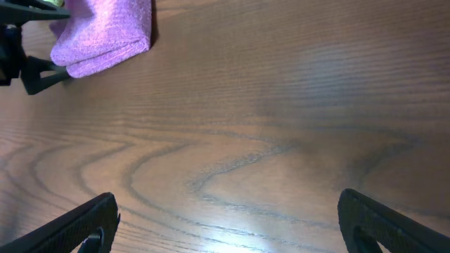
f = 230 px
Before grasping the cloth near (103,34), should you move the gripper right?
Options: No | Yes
No
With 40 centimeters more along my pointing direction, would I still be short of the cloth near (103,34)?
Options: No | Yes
No
